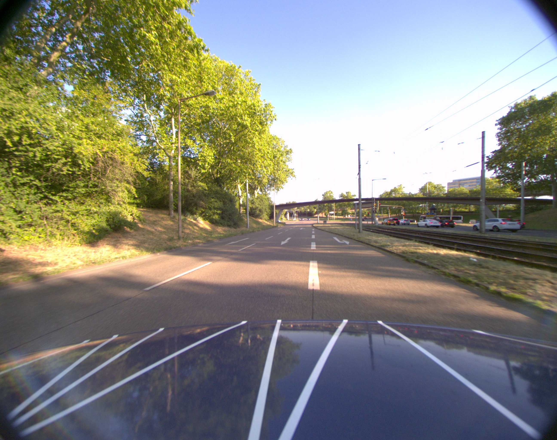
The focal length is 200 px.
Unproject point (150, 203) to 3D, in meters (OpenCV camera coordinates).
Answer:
(-13.84, -2.06, 21.05)

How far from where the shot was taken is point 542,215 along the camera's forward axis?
31.0 m

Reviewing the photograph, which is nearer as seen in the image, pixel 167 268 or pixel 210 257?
pixel 167 268

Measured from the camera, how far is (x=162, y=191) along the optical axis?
2266cm

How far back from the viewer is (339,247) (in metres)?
11.4

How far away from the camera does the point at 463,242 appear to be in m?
12.8

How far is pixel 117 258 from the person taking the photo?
28.6ft

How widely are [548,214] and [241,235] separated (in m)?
46.7

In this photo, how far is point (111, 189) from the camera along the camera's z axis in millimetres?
11516

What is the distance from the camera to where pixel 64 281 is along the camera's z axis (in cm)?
611

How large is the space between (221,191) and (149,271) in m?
22.3

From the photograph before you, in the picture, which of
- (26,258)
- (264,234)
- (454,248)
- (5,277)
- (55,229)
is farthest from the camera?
(264,234)

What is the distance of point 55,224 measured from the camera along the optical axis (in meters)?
8.71

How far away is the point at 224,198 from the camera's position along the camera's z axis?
26593 millimetres

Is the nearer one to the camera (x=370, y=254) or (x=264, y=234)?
(x=370, y=254)

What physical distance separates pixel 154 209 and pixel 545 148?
55.1 metres

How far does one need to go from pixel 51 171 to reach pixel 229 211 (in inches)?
731

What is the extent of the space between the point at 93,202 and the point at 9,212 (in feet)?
10.7

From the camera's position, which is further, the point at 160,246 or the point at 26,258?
the point at 160,246

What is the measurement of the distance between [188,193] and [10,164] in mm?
13906

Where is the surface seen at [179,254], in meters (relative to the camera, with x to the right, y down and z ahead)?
(-5.28, 1.73, 10.33)

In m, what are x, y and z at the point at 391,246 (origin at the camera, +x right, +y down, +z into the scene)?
(6.03, 1.29, 10.54)

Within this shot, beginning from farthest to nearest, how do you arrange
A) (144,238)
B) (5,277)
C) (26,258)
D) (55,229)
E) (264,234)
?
(264,234), (144,238), (55,229), (26,258), (5,277)
